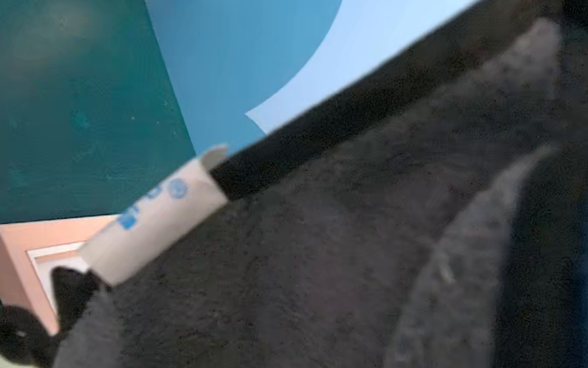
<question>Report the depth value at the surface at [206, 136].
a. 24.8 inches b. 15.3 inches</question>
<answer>a</answer>
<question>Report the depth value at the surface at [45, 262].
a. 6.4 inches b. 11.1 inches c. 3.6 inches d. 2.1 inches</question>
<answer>b</answer>
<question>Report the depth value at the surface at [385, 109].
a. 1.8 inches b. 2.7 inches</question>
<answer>b</answer>
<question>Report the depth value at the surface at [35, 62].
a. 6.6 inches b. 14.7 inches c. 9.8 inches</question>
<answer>b</answer>
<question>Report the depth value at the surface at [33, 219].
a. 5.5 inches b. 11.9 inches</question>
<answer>b</answer>
